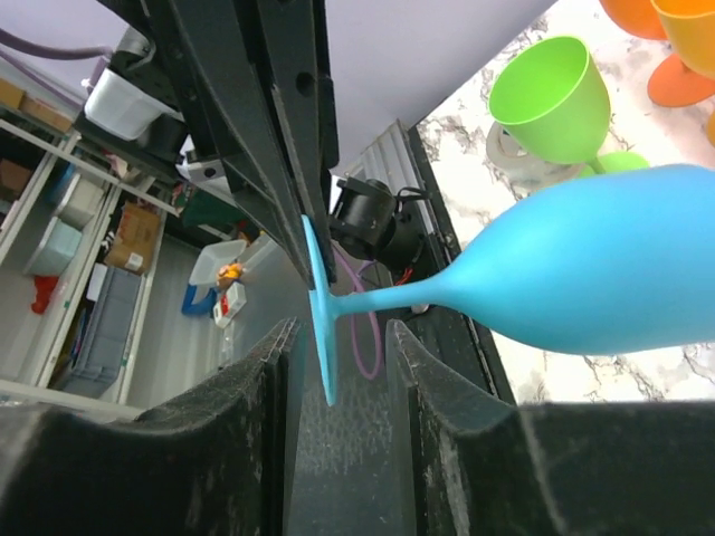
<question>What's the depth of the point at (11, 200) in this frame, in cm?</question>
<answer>Relative to the camera, the point at (11, 200) sits at a depth of 213.5 cm.</answer>
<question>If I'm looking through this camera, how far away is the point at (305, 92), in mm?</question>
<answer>The point at (305, 92) lies at roughly 175 mm from the camera.</answer>
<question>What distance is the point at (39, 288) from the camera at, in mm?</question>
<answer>Measured from the camera, the point at (39, 288) is 2228 mm away.</answer>
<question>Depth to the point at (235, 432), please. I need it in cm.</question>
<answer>The point at (235, 432) appears at a camera distance of 7.7 cm.</answer>
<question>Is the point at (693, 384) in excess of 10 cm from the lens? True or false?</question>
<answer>true</answer>
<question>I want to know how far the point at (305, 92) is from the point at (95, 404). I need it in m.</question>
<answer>The vector from the point at (305, 92) to the point at (95, 404) has a length of 2.043 m.</answer>
